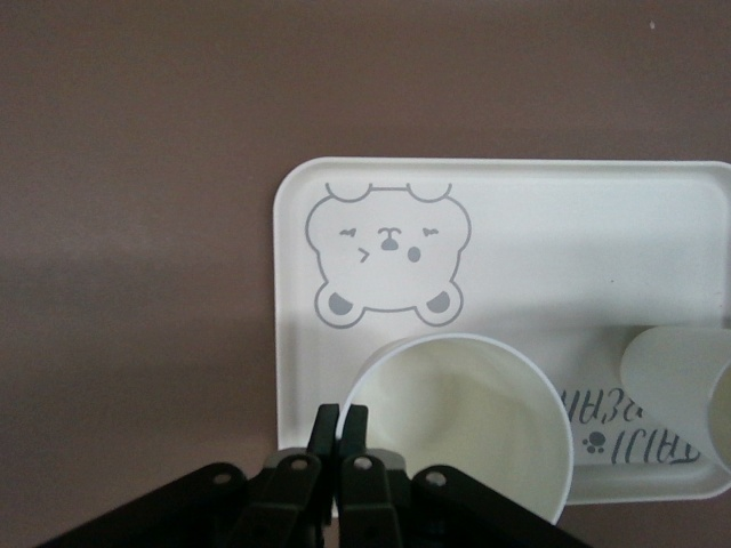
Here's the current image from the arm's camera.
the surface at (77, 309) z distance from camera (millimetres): 269
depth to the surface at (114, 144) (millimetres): 265
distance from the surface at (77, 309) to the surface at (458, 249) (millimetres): 238
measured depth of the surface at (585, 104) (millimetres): 281
